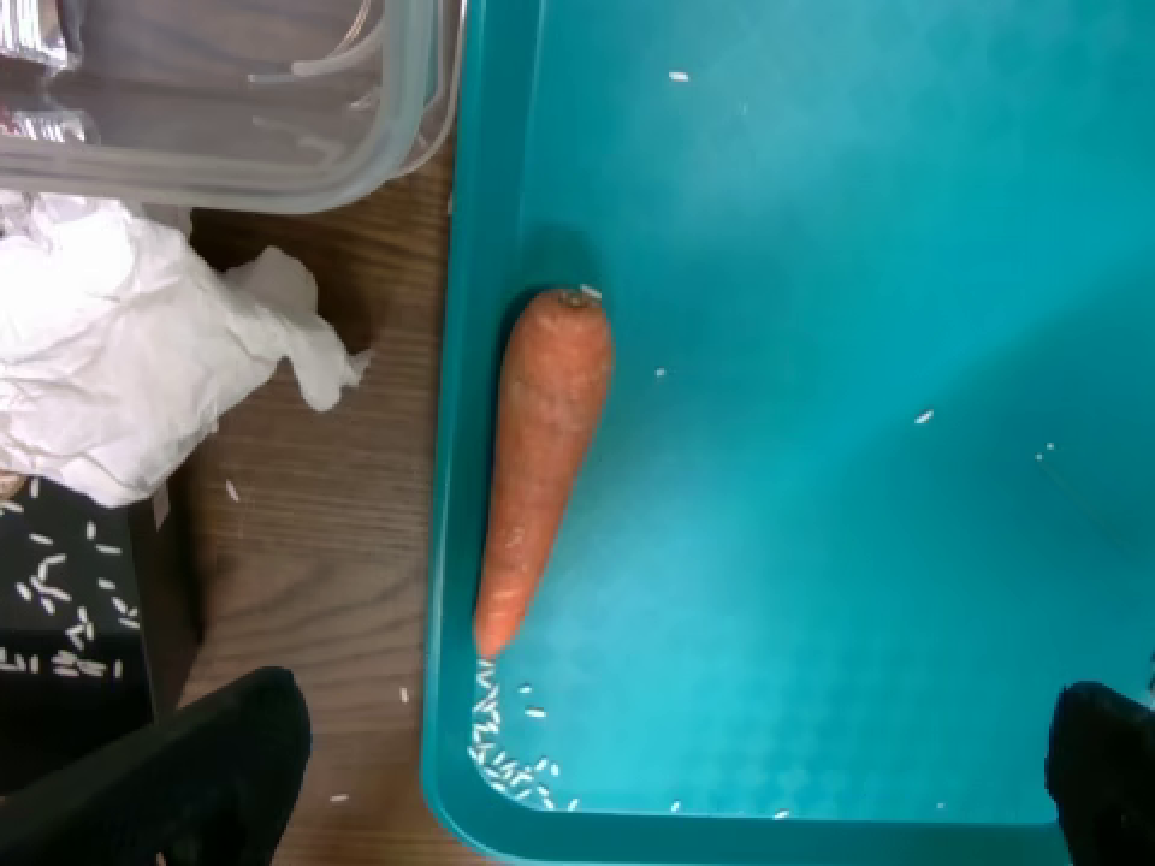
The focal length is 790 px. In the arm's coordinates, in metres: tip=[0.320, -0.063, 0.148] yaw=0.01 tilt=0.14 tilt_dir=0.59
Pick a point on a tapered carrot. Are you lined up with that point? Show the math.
Tapered carrot: pixel (559, 364)
Where the gripper would land: (619, 358)
Gap right in the image ≈ -0.016 m
Gap up in the image ≈ 0.007 m
Image right, in the arm's axes = (cos(yaw), sin(yaw)) = (cos(0.01), sin(0.01)) = (1.000, 0.010)
Image up, in the arm's axes = (-sin(yaw), cos(yaw)) = (-0.010, 1.000)
Move = gap right · image right + gap up · image up = -0.016 · (1.000, 0.010) + 0.007 · (-0.010, 1.000) = (-0.016, 0.007) m
New position = tip + move = (0.320, -0.063) + (-0.016, 0.007) = (0.304, -0.056) m
Distance to move = √((-0.016)² + 0.007²) = 0.017 m
Lined up (within 0.02 m)? 0.017 < 0.02, so yes
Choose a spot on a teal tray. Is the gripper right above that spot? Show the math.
Teal tray: pixel (958, 251)
Where the gripper would land: (619, 358)
Gap right in the image ≈ 0.102 m
Gap up in the image ≈ 0.032 m
Image right, in the arm's axes = (cos(yaw), sin(yaw)) = (cos(0.01), sin(0.01)) = (1.000, 0.010)
Image up, in the arm's axes = (-sin(yaw), cos(yaw)) = (-0.010, 1.000)
Move = gap right · image right + gap up · image up = 0.102 · (1.000, 0.010) + 0.032 · (-0.010, 1.000) = (0.102, 0.033) m
New position = tip + move = (0.320, -0.063) + (0.102, 0.033) = (0.422, -0.030) m
Distance to move = √(0.102² + 0.033²) = 0.107 m
Lined up (within 0.02 m)? 0.107 ≥ 0.02, so no
